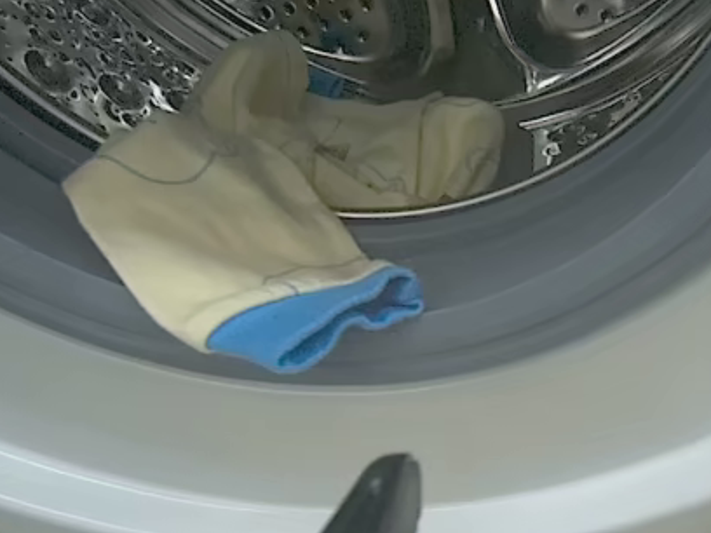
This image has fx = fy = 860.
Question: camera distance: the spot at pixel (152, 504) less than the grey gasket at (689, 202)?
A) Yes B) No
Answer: B) No

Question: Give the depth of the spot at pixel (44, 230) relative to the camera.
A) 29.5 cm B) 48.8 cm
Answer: A) 29.5 cm

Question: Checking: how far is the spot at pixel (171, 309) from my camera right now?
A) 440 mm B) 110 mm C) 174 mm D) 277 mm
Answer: D) 277 mm

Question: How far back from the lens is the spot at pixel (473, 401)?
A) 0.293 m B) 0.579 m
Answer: A) 0.293 m

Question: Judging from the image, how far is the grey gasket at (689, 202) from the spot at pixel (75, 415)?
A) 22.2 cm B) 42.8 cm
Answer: A) 22.2 cm

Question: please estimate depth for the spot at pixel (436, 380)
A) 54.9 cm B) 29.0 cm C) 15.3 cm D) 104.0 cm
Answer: B) 29.0 cm

